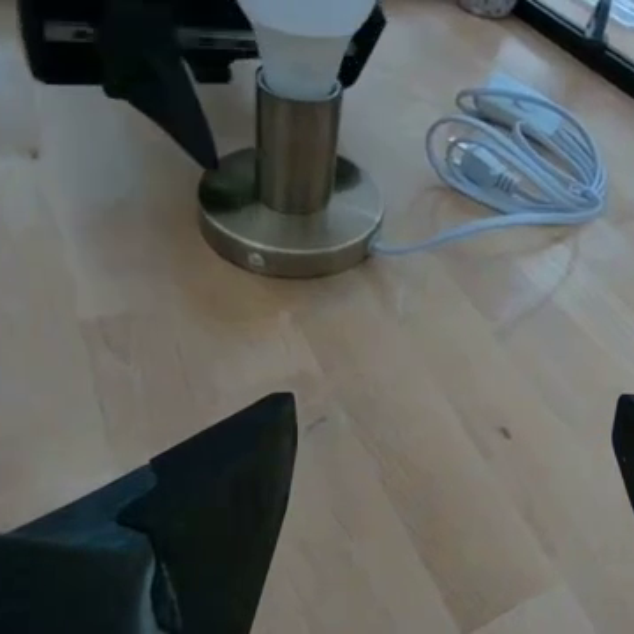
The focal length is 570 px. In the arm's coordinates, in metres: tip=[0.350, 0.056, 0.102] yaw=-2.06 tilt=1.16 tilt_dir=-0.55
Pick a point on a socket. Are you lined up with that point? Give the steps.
Socket: at (294, 185)
Spot straight below the gripper: (386, 614)
Error right in the image: about -0.055 m
Error up in the image: about 0.178 m
Image right, in the arm's axes = (cos(yaw), sin(yaw)) = (cos(-2.06), sin(-2.06)) = (-0.470, -0.883)
Image up, in the arm's axes = (-sin(yaw), cos(yaw)) = (0.883, -0.470)
Move = error right * image right + error up * image up = -0.055 * (-0.470, -0.883) + 0.178 * (0.883, -0.470) = (0.183, -0.035) m
New position = tip + move = (0.350, 0.056) + (0.183, -0.035) = (0.533, 0.021) m
Distance to move = sqrt(0.183^2 + (-0.035)^2) = 0.186 m
Lined up (within 0.02 m)? 0.186 >= 0.02, so no
